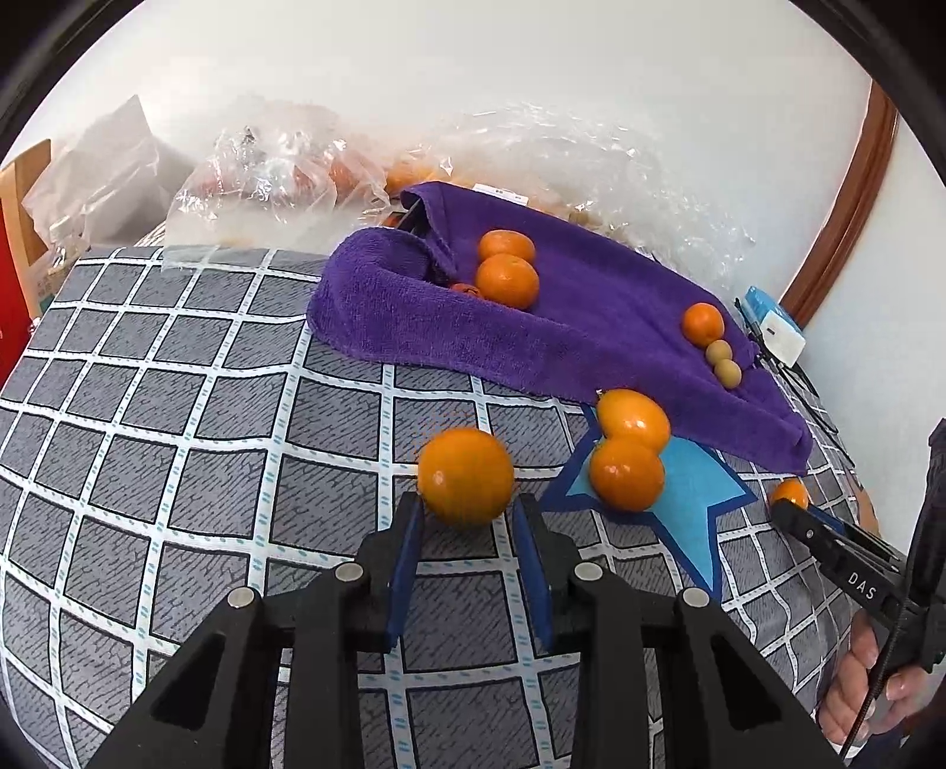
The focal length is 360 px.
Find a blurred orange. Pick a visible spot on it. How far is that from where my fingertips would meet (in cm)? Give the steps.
Where the fingertips would meet: at (466, 505), depth ≈ 13.1 cm
Blurred orange: at (465, 477), depth ≈ 11.1 cm
Ahead = object depth − fingertip depth = 11.1 − 13.1 = -2.0 cm
Right of the fingertips ≈ -0.1 cm
Down from the fingertips ≈ -1.5 cm
Total distance = √(ahead² + right² + down²) = √((-2.0)² + (-0.1)² + (-1.5)²) = 2.5 cm
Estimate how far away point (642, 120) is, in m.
0.32
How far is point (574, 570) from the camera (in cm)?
7.6
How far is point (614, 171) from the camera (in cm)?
34.7
